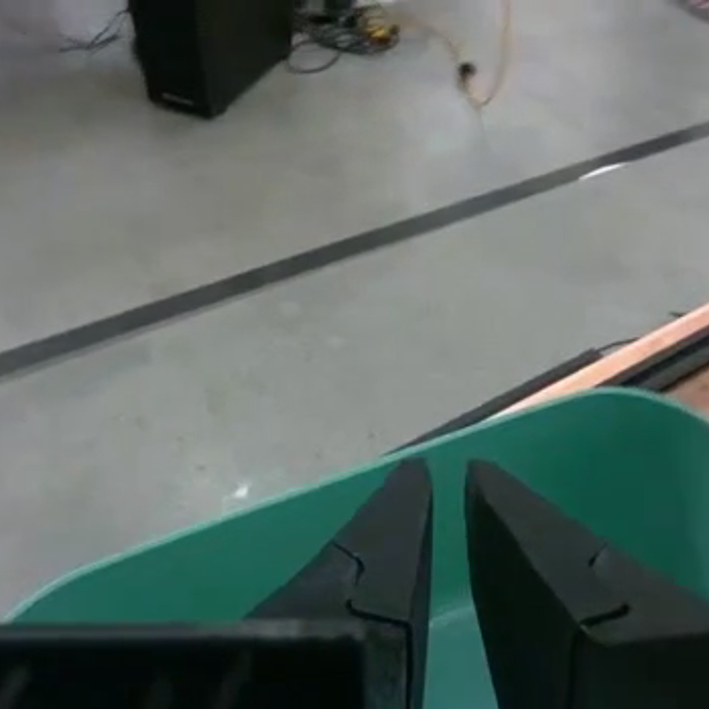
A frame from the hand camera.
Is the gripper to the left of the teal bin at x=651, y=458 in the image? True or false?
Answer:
True.
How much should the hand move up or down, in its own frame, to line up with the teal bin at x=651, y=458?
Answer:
Down by 0.069 m.
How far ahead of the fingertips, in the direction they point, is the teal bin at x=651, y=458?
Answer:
0.145 m.
